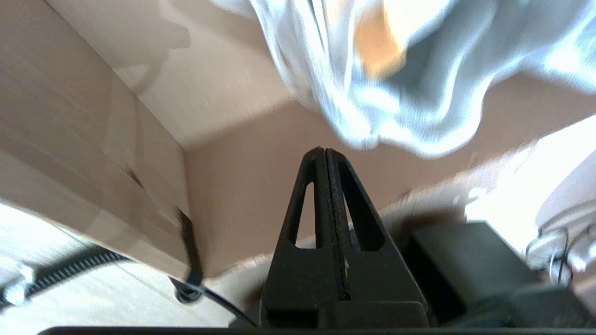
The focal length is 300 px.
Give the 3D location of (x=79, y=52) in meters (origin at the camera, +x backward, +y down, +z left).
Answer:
(-0.175, -0.070, 0.130)

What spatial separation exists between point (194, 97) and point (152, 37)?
0.174 feet

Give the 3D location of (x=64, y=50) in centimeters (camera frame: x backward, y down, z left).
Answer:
(-16.5, -6.8, 13.1)

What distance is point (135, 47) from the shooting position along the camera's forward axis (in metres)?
0.199

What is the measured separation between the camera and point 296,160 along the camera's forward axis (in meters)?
0.232

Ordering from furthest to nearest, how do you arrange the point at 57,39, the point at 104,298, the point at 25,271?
the point at 104,298, the point at 25,271, the point at 57,39

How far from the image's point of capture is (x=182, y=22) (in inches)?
7.74

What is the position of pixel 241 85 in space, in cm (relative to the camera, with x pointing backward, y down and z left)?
(-24.6, -7.0, 4.7)

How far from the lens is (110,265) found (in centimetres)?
37.1

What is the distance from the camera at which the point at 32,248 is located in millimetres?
304

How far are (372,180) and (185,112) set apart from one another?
16.0 cm

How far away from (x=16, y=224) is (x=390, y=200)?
1.097 ft

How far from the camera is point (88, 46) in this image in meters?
0.187

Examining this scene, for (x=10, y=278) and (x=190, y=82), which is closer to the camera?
(x=190, y=82)

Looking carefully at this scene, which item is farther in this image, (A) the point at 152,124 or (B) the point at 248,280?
(B) the point at 248,280

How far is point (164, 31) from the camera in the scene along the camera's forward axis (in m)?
0.197

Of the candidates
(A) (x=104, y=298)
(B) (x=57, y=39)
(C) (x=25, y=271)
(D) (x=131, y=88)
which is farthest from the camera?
(A) (x=104, y=298)

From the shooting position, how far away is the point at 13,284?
326 millimetres

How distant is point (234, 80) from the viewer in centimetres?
24.0

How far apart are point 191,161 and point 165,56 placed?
87 mm

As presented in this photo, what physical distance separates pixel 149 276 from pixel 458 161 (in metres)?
0.411

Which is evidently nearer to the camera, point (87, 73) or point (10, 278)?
point (87, 73)

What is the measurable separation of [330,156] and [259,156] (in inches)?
5.50
